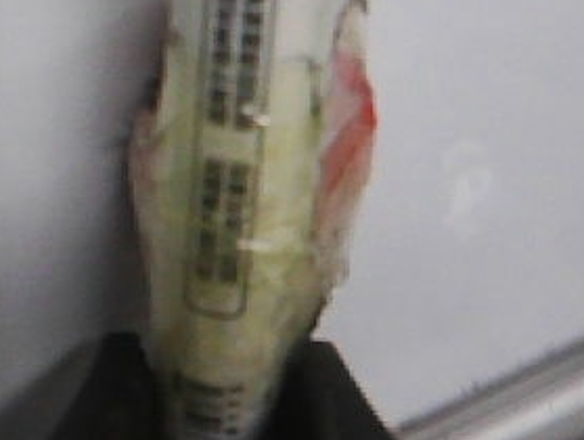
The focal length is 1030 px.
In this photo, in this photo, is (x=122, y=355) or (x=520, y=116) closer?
(x=122, y=355)

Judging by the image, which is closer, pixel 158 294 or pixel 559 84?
pixel 158 294

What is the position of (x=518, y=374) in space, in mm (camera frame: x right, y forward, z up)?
(35, 169, -24)

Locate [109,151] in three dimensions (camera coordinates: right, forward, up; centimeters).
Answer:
(-2.1, 11.8, 0.8)

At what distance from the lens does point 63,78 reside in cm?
11.1

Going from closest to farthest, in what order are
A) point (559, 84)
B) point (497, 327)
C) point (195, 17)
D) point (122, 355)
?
point (195, 17), point (122, 355), point (559, 84), point (497, 327)

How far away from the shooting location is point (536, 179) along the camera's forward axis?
0.15 meters

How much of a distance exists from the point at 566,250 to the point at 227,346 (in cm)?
7.6

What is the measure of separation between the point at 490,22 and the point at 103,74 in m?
0.05

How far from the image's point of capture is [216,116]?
89 millimetres

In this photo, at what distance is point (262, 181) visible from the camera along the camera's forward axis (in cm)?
9.2

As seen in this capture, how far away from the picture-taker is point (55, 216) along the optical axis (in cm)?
12.0

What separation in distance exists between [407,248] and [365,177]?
37 mm

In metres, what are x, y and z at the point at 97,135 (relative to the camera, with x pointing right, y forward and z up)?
(-0.022, 0.116, 0.010)

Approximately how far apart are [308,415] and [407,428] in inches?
2.79

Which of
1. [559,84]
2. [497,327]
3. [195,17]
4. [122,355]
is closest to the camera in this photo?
[195,17]

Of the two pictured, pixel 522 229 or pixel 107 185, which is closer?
pixel 107 185

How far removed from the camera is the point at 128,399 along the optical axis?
0.321 feet

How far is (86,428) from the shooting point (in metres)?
0.09

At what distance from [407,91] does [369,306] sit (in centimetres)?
3.3

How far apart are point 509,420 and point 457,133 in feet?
0.18

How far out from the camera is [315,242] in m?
0.10

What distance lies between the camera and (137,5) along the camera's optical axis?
0.11 metres
